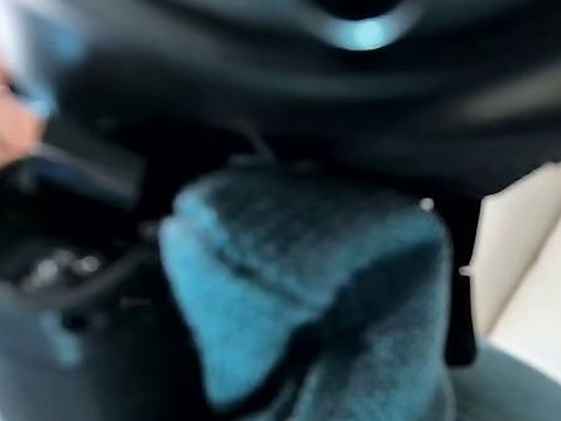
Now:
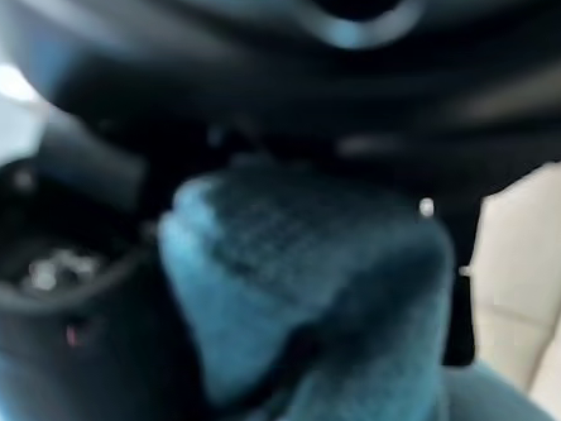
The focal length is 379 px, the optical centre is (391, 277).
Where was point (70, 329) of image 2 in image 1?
on the gripper
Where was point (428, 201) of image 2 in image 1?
on the gripper
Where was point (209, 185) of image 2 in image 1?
on the gripper
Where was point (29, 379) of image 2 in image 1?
on the gripper
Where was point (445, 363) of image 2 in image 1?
on the gripper
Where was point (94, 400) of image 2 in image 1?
on the gripper
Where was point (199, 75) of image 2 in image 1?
on the gripper
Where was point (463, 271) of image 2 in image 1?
on the gripper
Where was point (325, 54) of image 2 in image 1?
on the gripper
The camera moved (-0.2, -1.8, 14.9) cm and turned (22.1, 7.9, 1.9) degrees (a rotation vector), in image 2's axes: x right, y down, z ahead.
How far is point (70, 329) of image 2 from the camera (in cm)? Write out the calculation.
Same point in image 1: it moves with the camera, so can't triangulate
Depth ≈ 5.7 cm
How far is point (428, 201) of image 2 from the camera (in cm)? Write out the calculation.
Same point in image 1: it moves with the camera, so can't triangulate
Depth ≈ 7.5 cm
